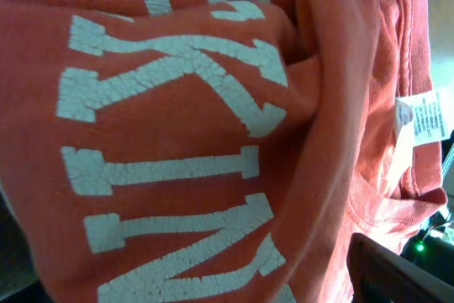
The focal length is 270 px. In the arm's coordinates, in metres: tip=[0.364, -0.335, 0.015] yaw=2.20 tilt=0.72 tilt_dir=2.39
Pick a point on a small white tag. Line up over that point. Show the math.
Small white tag: pixel (431, 130)
Going straight down, the gripper lands at: (234, 248)
Gap right in the picture ≈ 0.121 m
Gap up in the picture ≈ 0.028 m
Picture right, in the arm's axes = (cos(yaw), sin(yaw)) = (cos(2.20), sin(2.20)) = (-0.589, 0.808)
Picture up, in the arm's axes = (-sin(yaw), cos(yaw)) = (-0.808, -0.589)
Move = gap right * picture right + gap up * picture up = 0.121 * (-0.589, 0.808) + 0.028 * (-0.808, -0.589) = (-0.094, 0.081) m
New position = tip + move = (0.364, -0.335) + (-0.094, 0.081) = (0.270, -0.254) m
Distance to move = sqrt((-0.094)^2 + 0.081^2) = 0.124 m
Lined up before the move (within 0.02 m)? 0.124 >= 0.02, so no
